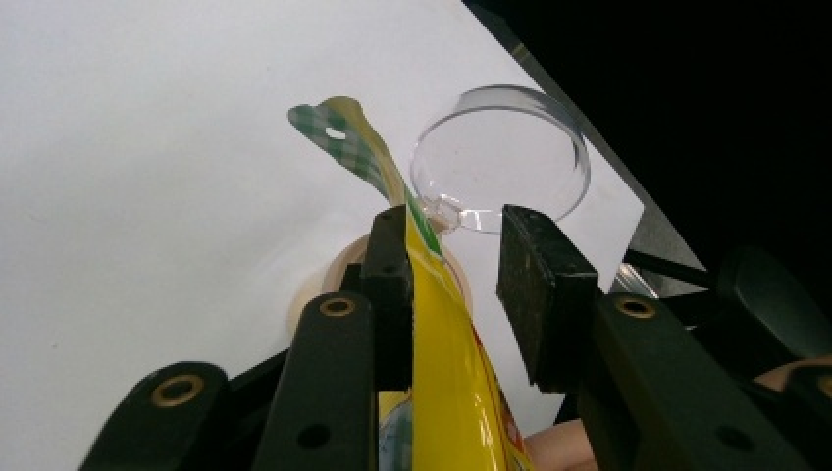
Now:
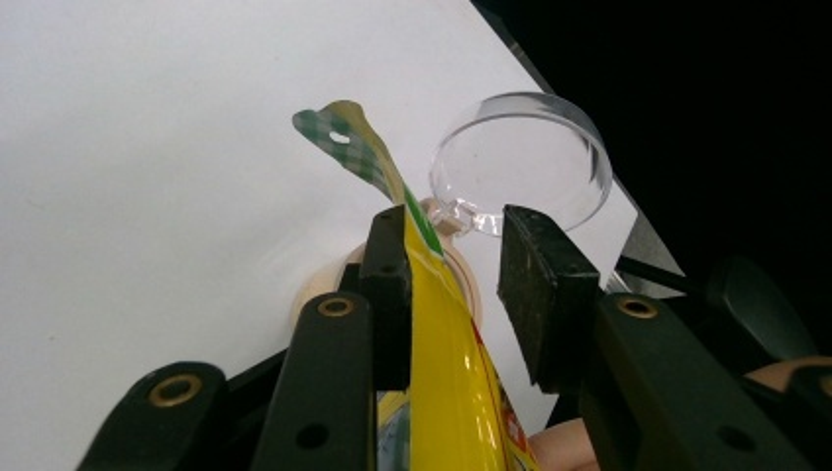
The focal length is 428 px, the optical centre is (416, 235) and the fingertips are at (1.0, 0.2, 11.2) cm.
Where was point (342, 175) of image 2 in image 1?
[337, 176]
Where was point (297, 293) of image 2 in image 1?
[295, 295]
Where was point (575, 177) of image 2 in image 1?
[558, 170]
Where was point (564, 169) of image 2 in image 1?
[545, 162]
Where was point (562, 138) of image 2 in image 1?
[540, 130]
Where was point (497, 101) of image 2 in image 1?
[478, 93]
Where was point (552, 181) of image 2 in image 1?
[534, 174]
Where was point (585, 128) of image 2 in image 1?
[562, 120]
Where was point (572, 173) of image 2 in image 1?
[553, 166]
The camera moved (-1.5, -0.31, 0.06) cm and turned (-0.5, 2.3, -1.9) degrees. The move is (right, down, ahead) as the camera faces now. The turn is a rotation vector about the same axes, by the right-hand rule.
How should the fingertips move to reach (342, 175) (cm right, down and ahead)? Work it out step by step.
In image 1: (337, 176)
Lens distortion: small
Without the rotation = (337, 176) rotated by (0.5, -2.3, 1.9) degrees = (321, 169)
Disparity in x = 321 − 342 = -21 px
Pixels from centre = 321 − 416 = -95 px
Depth = (focal length × move right − pixels from centre × move ahead) / disparity = (428 × (-1.5) − (-95) × 0.06) / (-21) = (-642 − (-5.7)) / (-21) = -636.3 / (-21) = 30.3 cm
Right of the camera = (x − centre x) × depth / focal length = (342 − 416) × 30.3 / 428 = -5.2 cm
Down from the camera = (y − centre y) × depth / focal length = (175 − 235) × 30.3 / 428 = -4.2 cm
Offset = (right, down, depth) − fingertips = (-5.2, -4.2, 30.3) − (1.0, 0.2, 11.2) = (-6.2, -4.4, 19.1) cm
Between the fingers? no
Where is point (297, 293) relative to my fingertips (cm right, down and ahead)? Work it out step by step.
In image 1: (295, 295)
Lens distortion: small
Without the rotation = (295, 295) rotated by (0.5, -2.3, 1.9) degrees = (274, 288)
Disparity in x = 274 − 297 = -23 px
Pixels from centre = 274 − 416 = -142 px
Depth = (focal length × move right − pixels from centre × move ahead) / disparity = (428 × (-1.5) − (-142) × 0.06) / (-23) = (-642 − (-8.52)) / (-23) = -633.48 / (-23) = 27.5 cm
Right of the camera = (x − centre x) × depth / focal length = (297 − 416) × 27.5 / 428 = -7.6 cm
Down from the camera = (y − centre y) × depth / focal length = (293 − 235) × 27.5 / 428 = 3.7 cm
Offset = (right, down, depth) − fingertips = (-7.6, 3.7, 27.5) − (1.0, 0.2, 11.2) = (-8.6, 3.5, 16.3) cm
Between the fingers? no
